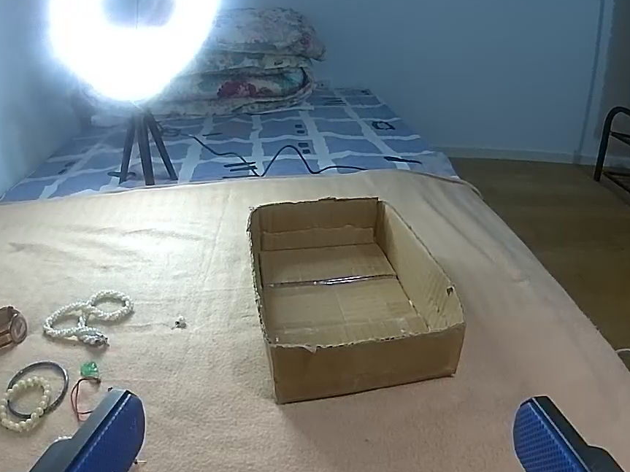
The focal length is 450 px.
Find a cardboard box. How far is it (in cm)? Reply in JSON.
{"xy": [356, 303], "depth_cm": 47.8}
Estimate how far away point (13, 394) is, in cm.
34.4
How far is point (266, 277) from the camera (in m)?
0.51
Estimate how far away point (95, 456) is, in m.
0.08
